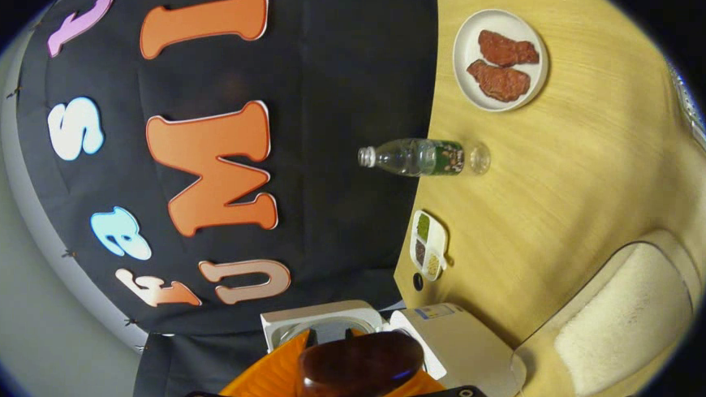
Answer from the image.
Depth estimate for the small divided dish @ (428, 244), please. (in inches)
25.8 inches

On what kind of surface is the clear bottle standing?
The clear bottle is standing on a light, wood-patterned tabletop.

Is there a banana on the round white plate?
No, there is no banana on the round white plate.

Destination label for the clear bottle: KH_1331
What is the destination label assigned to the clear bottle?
The destination label assigned to the clear bottle is KH_1331.

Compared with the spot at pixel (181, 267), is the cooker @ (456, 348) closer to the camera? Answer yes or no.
yes

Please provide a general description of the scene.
The photo, which appears turned on its side, shows a table holding a white plate with two reddish-brown pieces that look like meat, a clear bottle, a small divided dish and a white appliance with its lid open. Behind the table is a black covering decorated with large colourful letters. Part of an orange gripper and a dark reddish-brown object are visible at the edge of the view.

